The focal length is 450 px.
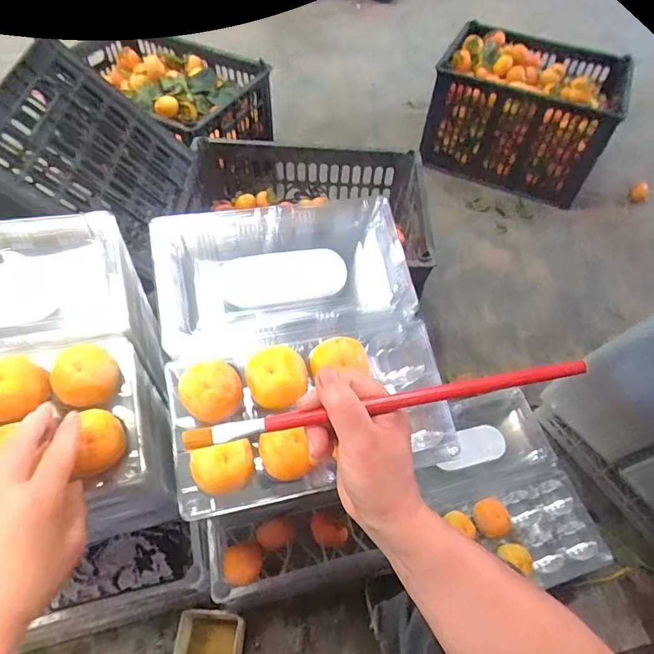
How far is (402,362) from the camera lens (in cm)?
46.3

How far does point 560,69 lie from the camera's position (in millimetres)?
1235

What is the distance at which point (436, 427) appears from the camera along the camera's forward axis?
42.4 centimetres

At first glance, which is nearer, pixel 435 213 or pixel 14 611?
pixel 14 611

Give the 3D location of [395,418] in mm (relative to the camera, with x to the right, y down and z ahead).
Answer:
(47, 62, 306)

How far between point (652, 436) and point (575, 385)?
11.2 cm

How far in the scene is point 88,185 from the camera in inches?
26.16

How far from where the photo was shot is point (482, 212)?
1.302 m

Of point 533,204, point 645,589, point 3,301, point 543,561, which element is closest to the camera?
point 3,301

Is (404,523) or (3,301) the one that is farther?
(3,301)

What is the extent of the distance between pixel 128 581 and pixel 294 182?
2.689 feet

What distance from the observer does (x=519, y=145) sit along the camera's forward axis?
1.242 metres

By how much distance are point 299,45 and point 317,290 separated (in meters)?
1.667

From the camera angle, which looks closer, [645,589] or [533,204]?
[645,589]

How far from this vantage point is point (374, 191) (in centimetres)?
103.9

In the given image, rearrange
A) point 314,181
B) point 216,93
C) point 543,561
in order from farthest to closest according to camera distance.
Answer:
point 216,93, point 314,181, point 543,561

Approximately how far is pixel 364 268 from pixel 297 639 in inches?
23.32

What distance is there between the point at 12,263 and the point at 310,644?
2.226 feet

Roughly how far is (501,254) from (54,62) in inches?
42.00

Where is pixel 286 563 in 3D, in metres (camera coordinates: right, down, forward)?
(-0.057, 0.328, 0.626)

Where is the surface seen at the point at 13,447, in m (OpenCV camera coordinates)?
(-0.225, 0.087, 0.324)

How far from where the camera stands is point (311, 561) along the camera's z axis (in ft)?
2.064

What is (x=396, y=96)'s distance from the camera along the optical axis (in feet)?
5.347
